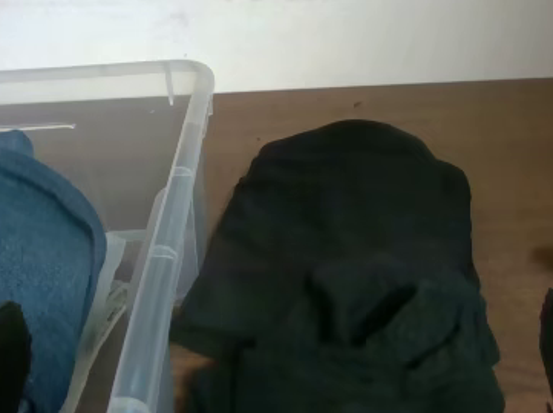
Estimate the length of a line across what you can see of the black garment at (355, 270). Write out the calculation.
Actual size ≈ 17.3 cm
Opposite edges: (202, 273), (474, 269)
Size in the image = √((474 − 202)² + (273 − 269)²) = 272 px
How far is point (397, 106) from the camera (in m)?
0.577
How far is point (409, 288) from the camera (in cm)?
25.2
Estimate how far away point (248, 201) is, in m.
0.377
